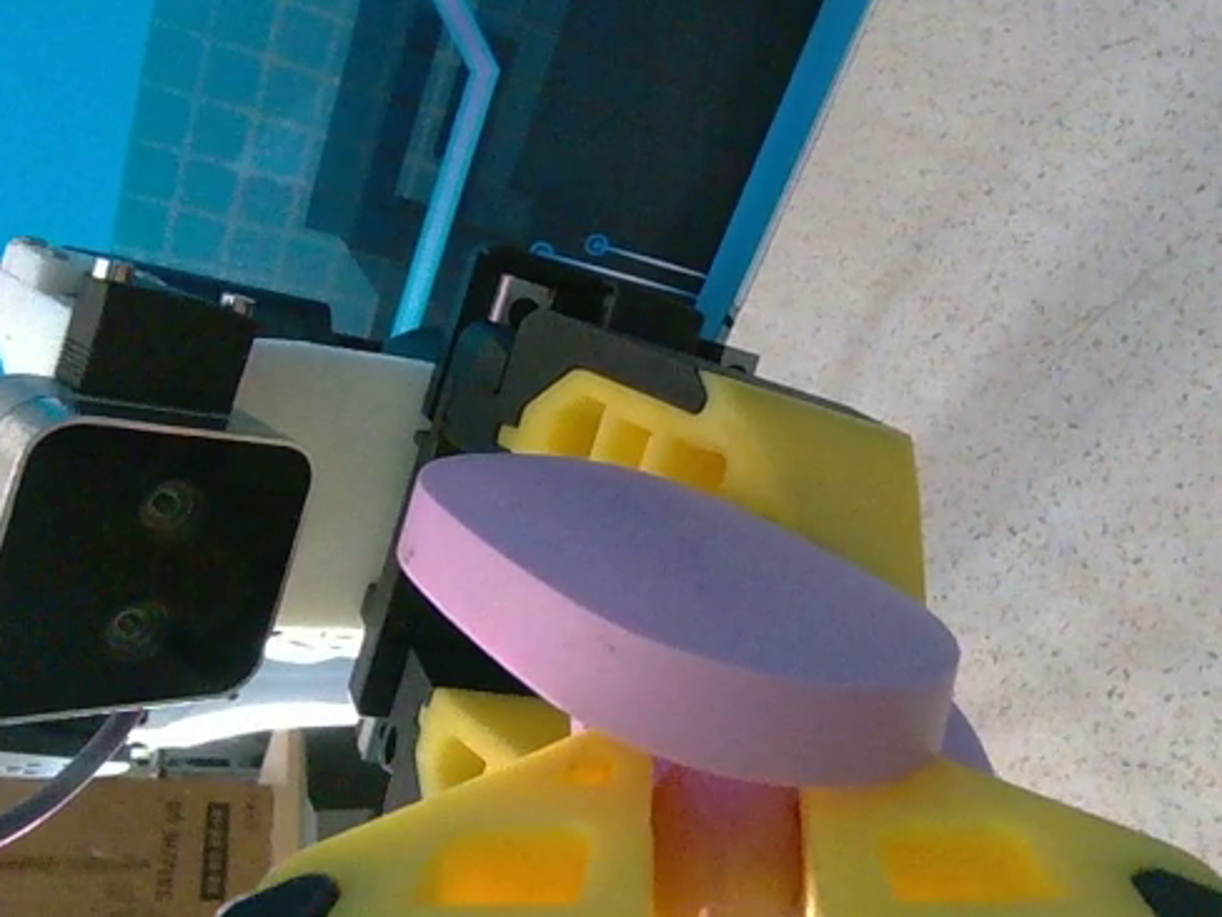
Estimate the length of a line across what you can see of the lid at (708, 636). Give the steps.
Actual size: about 5.3 cm
Edges: (411, 506), (936, 736)
Size in the image = sqrt((936 - 411)^2 + (736 - 506)^2) = 573 px
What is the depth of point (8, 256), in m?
0.152
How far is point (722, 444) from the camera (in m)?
0.123
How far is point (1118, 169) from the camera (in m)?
0.441
